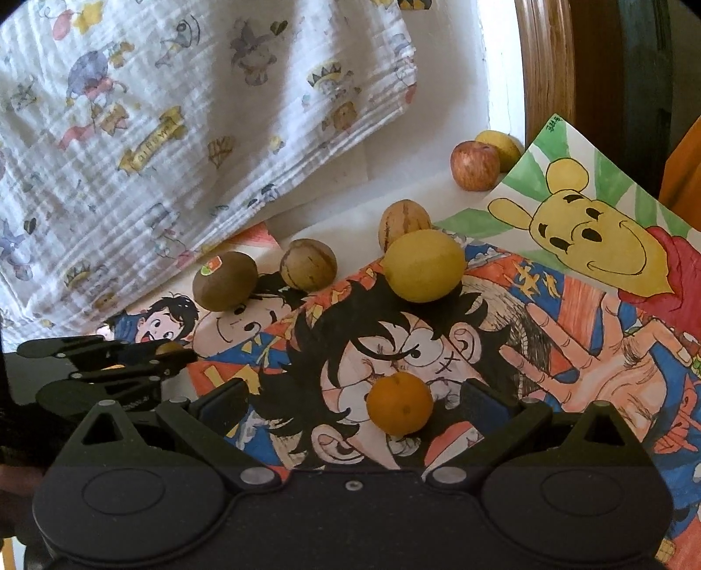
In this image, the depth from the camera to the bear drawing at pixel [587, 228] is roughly 278 millimetres.
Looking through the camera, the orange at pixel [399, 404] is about 172 millimetres away.
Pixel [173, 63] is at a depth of 184 millimetres.
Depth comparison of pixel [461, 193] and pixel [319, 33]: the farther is pixel [461, 193].
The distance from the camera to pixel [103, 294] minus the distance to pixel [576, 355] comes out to 85 millimetres.
